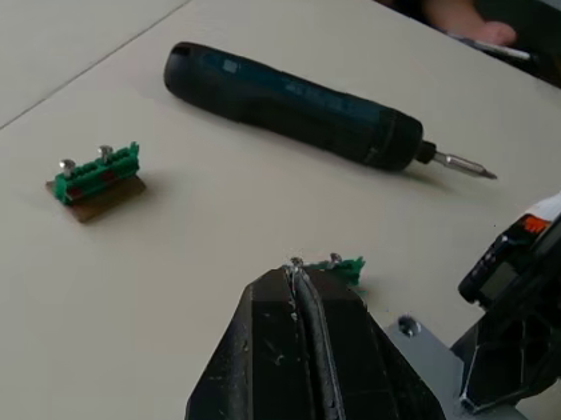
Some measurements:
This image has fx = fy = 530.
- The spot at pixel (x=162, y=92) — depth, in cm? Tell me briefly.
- Maybe 34.7 cm.
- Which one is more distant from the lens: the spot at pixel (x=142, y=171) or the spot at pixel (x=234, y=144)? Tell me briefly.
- Looks like the spot at pixel (x=234, y=144).
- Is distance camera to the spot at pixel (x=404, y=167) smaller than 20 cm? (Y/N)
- N
